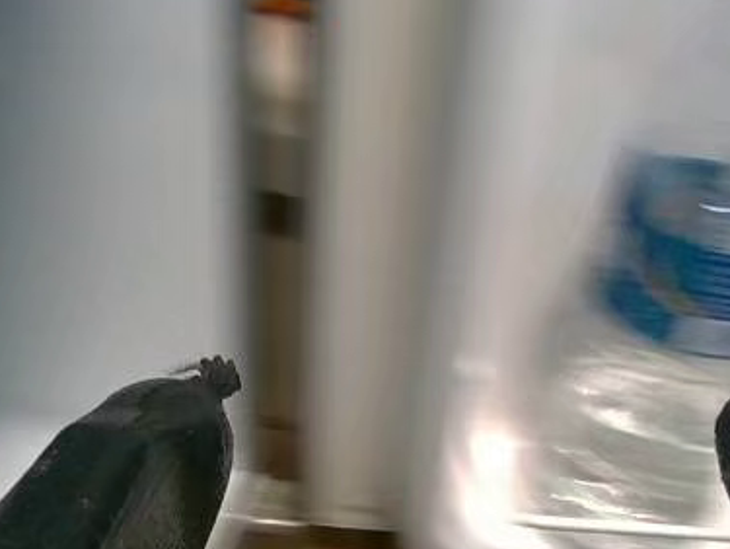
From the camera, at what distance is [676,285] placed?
22.7cm

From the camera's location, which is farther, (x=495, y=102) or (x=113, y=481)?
(x=495, y=102)

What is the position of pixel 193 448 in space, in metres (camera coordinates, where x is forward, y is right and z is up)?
(0.081, -0.017, -0.018)

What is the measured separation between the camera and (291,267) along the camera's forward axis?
300 mm

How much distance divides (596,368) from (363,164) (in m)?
0.102

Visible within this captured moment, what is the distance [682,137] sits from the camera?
22.6 centimetres

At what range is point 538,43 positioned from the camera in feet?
0.805

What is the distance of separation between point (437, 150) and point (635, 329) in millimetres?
84

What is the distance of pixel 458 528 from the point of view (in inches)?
11.43

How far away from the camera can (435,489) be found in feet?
0.969

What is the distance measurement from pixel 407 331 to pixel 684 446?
106mm

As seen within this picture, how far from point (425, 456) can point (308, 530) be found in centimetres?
9.1

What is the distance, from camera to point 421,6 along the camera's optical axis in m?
0.230

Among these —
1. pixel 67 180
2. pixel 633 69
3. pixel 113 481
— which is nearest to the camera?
pixel 113 481

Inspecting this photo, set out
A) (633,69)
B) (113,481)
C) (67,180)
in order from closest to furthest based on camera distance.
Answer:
(113,481), (633,69), (67,180)

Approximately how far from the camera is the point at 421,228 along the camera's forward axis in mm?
261

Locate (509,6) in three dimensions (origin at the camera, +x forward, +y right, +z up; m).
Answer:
(0.239, 0.043, 0.079)

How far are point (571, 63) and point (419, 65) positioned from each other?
47mm

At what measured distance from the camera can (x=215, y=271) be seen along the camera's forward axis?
30.6cm

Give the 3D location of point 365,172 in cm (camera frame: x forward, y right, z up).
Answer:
(25.9, 0.0, 3.2)

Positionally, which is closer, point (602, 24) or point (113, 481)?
point (113, 481)

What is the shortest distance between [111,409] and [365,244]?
189 millimetres
